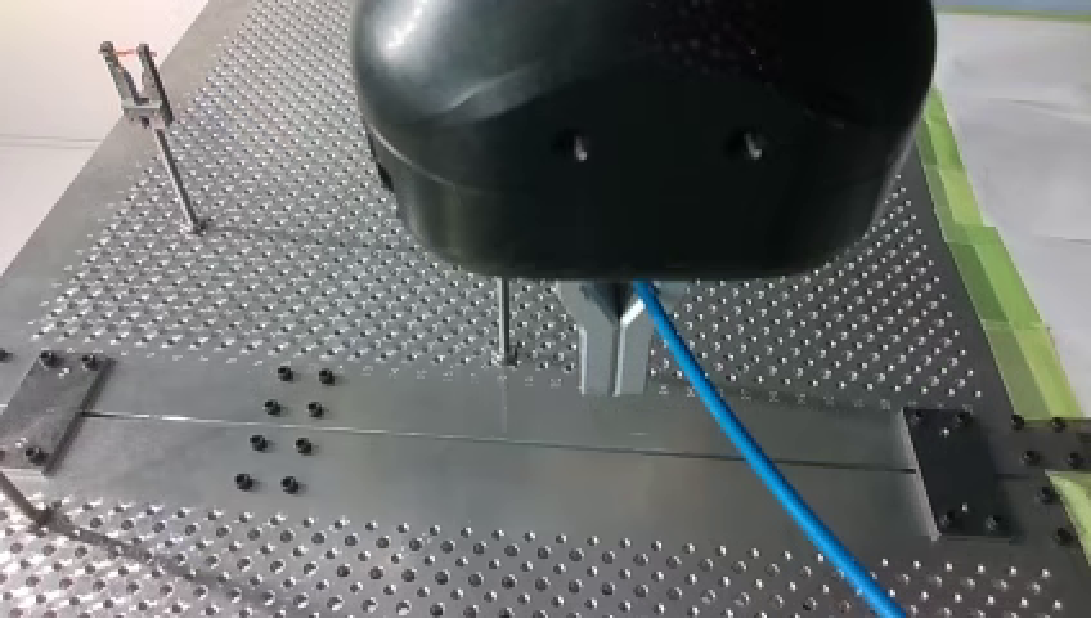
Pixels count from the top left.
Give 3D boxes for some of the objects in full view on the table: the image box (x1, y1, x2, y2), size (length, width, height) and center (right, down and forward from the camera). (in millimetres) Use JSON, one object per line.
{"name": "metal post", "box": [497, 278, 515, 366], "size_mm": [15, 10, 70], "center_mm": [-28, 12, 565]}

